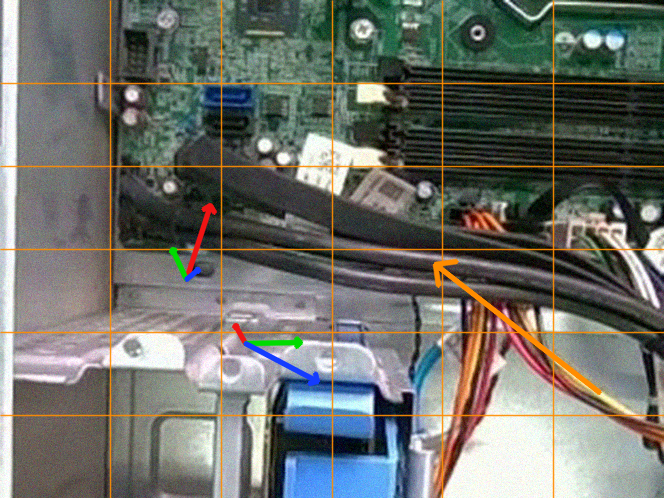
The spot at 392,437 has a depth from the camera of 6.4 inches.
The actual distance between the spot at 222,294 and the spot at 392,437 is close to 6.0 inches.
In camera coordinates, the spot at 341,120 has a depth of 11.5 inches.
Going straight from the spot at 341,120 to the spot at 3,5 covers 6.2 inches.
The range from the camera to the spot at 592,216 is 10.8 inches.
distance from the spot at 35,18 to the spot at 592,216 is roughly 6.9 inches
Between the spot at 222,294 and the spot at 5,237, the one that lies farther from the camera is the spot at 222,294.
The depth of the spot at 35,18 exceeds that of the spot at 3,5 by 3.0 inches.
